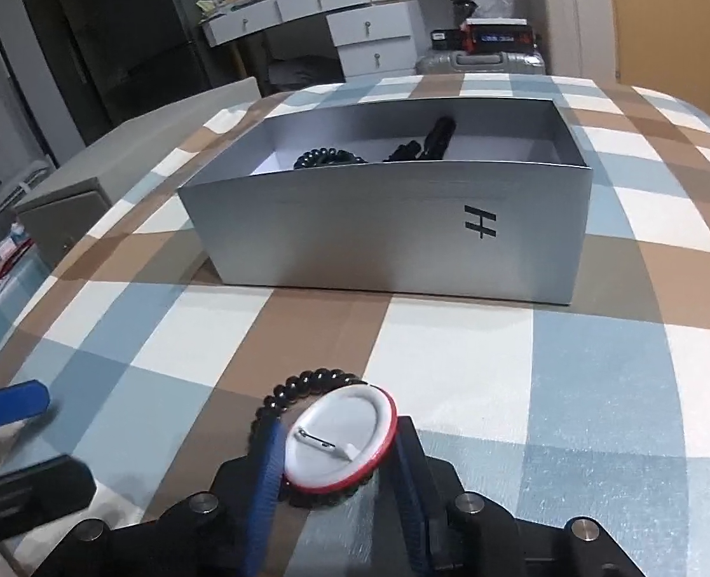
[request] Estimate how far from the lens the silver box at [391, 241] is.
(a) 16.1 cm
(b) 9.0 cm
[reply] (a)
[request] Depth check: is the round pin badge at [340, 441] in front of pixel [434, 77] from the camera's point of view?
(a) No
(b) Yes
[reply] (b)
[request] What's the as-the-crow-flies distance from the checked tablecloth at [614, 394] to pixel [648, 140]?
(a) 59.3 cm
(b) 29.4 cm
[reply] (b)
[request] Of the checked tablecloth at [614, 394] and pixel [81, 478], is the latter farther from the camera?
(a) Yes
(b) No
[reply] (b)
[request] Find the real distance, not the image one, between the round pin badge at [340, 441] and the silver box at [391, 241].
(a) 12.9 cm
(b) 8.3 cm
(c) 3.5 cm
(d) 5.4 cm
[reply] (b)
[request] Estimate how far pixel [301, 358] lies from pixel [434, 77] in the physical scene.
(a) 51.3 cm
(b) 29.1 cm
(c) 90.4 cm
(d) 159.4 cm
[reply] (a)
